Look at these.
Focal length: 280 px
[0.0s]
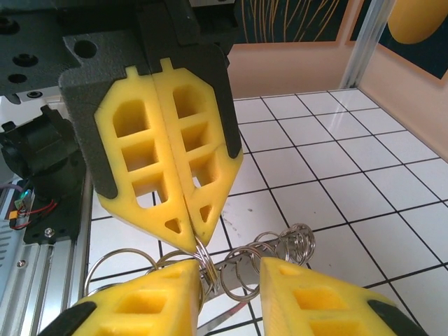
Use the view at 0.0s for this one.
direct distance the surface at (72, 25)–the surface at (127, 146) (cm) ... 4.0
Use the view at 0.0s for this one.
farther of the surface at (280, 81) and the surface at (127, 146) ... surface at (280, 81)
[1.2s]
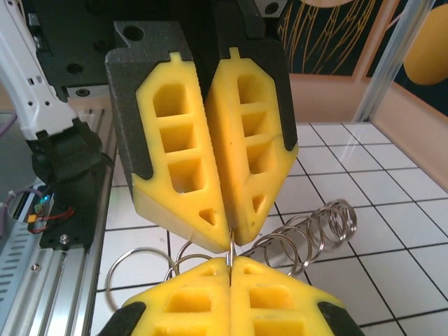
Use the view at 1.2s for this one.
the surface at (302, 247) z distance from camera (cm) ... 45.4
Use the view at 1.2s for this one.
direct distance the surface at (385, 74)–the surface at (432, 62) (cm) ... 12.2
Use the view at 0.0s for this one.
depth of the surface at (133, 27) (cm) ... 8.8
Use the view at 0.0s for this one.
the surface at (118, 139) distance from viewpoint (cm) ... 8.3
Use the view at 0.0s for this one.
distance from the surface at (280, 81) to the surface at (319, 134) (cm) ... 24.5
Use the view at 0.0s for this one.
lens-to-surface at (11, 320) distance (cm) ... 32.3
